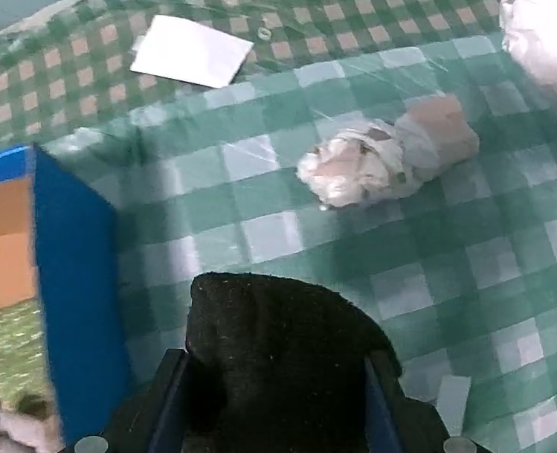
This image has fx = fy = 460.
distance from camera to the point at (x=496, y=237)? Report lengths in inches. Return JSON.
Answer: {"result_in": 11.7}
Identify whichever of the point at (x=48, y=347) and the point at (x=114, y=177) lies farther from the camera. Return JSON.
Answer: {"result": "point at (x=114, y=177)"}
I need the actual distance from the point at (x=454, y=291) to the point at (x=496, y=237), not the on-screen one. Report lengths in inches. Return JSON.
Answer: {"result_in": 2.0}
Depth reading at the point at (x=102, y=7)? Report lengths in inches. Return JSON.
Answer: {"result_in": 29.1}
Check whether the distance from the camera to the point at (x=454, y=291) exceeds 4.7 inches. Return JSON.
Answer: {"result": true}
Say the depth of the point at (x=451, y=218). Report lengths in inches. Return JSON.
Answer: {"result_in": 11.9}
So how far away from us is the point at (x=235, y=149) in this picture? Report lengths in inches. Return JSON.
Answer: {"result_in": 12.7}
